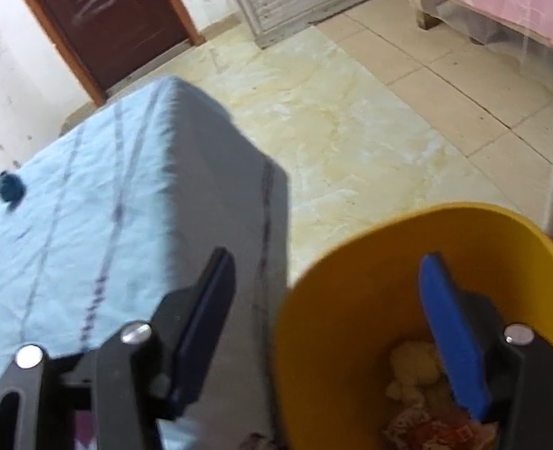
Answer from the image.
Measured from the camera, the farther of the point at (192, 55) and the point at (6, 108) is the point at (192, 55).
Looking through the camera, the point at (245, 423) is about 0.19 metres away.
The distance from the camera to the point at (479, 65) is 1.22 metres.
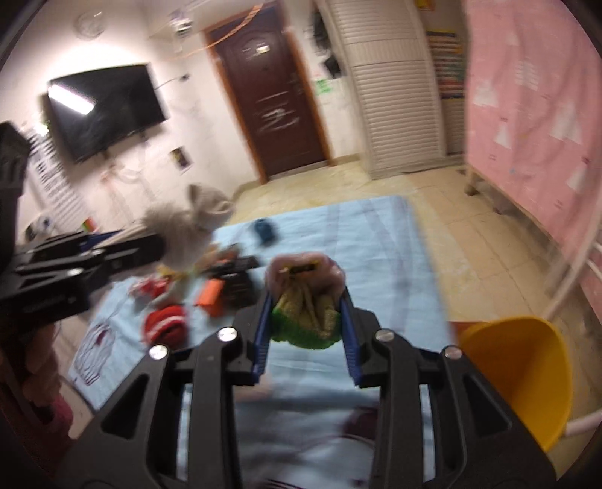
Measured from the camera, the farther of the point at (437, 151) and the point at (150, 128) is the point at (437, 151).
Looking through the camera, the point at (330, 186) is about 2.12 metres away.
The distance from the camera to the point at (419, 299) is 0.19 metres.
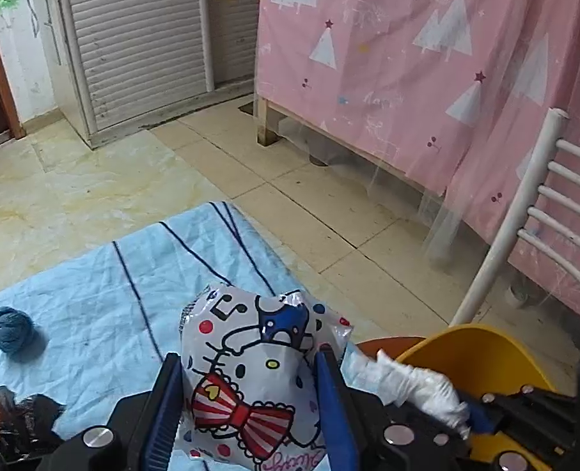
Measured from the camera, the farther of the point at (67, 420) and the point at (89, 247) is the point at (89, 247).
Looking through the camera, the point at (147, 6) is about 1.57 metres away.
The distance from the camera to the point at (105, 399) is 0.21 metres.
